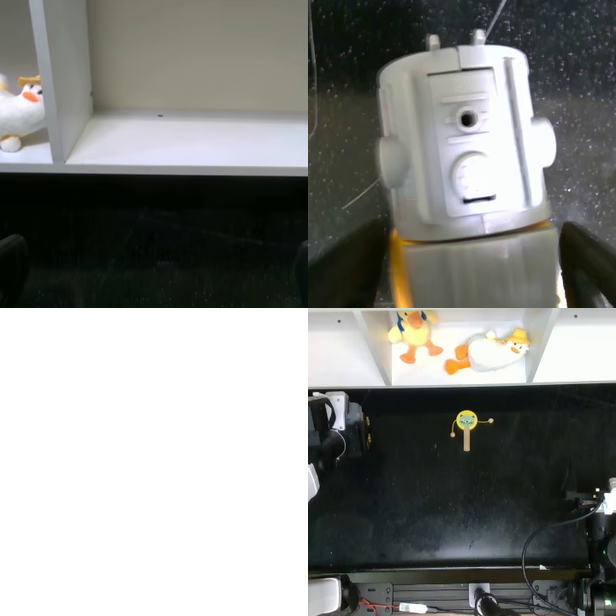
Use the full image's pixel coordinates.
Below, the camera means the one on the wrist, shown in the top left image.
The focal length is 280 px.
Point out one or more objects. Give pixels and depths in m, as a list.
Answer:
- divider wall (64, 81): 0.319 m

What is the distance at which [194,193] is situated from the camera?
1.414 feet

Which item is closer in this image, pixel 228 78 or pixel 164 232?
pixel 164 232

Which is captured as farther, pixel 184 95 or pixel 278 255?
pixel 184 95

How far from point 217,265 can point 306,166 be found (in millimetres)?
153

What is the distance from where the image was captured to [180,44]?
1.440ft

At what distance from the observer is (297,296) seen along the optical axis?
27.0cm

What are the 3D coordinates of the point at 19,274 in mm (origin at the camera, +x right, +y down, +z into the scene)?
(-44, 39, 92)

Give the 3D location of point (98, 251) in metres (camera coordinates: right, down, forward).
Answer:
(-0.065, 0.113, 0.326)

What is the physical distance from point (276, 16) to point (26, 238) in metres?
0.47

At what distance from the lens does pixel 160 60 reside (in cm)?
45.1

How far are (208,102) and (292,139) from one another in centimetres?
15.4

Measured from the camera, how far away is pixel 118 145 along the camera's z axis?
1.165ft

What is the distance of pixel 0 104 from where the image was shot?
12.91 inches

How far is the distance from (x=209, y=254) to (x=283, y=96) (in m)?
0.31

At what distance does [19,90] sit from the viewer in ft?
1.38

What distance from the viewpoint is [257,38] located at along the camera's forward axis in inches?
17.05

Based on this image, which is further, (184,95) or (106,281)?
(184,95)
